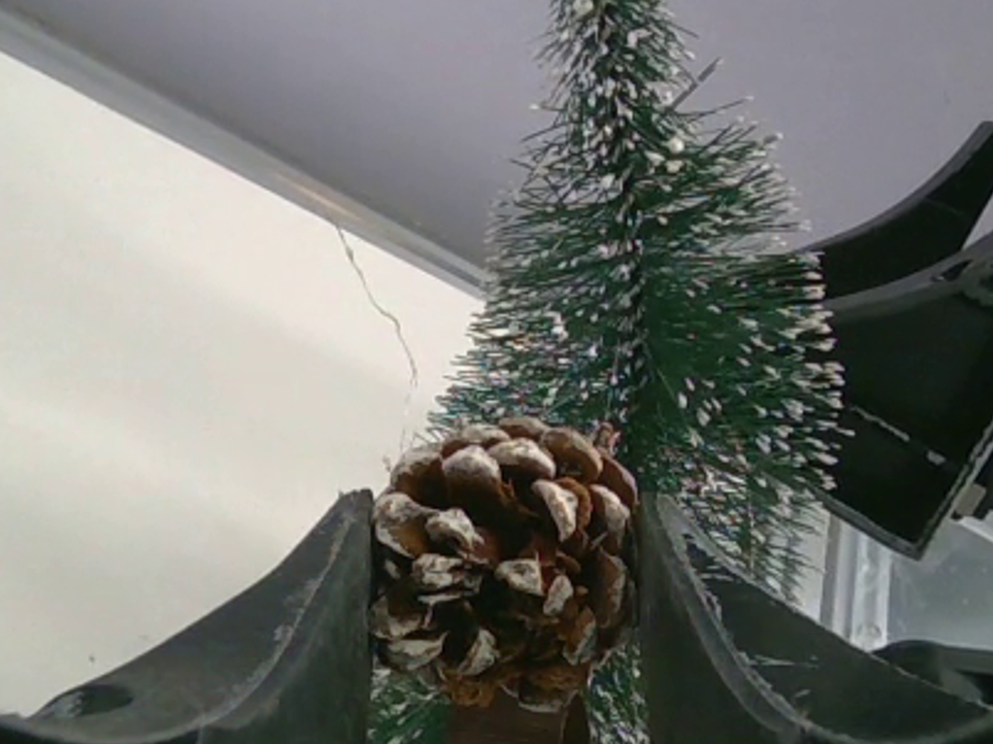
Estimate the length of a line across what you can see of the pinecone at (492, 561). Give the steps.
Actual size: about 3.5 cm
Opposite edges: (379, 556), (625, 568)
Apparent size = sqrt((625 - 379)^2 + (568 - 556)^2) = 246 px
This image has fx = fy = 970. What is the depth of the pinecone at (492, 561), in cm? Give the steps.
Depth = focal length * actual size / apparent size = 970 * 3.5 / 246 = 13.8 cm
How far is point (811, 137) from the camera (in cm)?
58.4
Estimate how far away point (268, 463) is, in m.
0.510
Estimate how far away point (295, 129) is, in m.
0.680
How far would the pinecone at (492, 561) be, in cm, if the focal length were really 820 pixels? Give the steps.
Depth = focal length * actual size / apparent size = 820 * 3.5 / 246 = 11.7 cm
